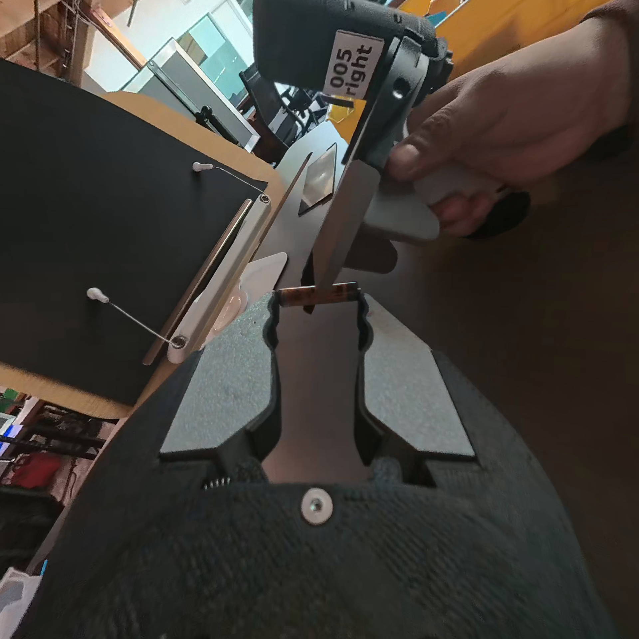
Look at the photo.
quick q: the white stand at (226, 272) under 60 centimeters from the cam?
yes
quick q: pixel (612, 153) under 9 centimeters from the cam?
no
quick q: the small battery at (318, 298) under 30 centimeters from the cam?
yes
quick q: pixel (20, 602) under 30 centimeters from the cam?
yes
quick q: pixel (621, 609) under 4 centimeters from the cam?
no
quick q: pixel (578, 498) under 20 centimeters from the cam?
yes
